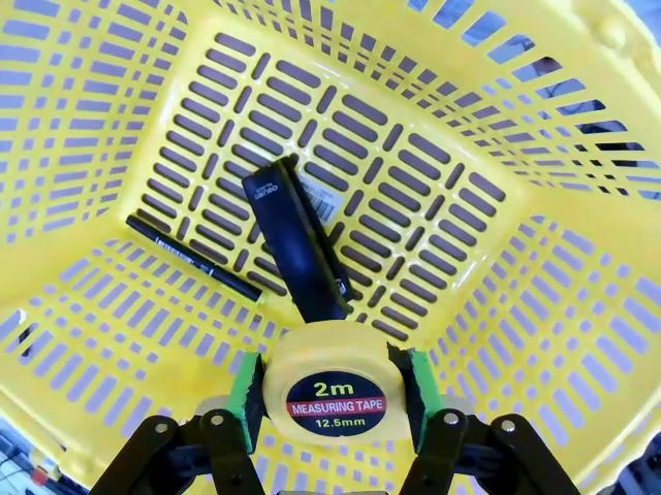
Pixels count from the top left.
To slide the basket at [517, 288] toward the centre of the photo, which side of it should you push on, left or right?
Right
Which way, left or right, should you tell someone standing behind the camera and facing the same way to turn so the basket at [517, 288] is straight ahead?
Right
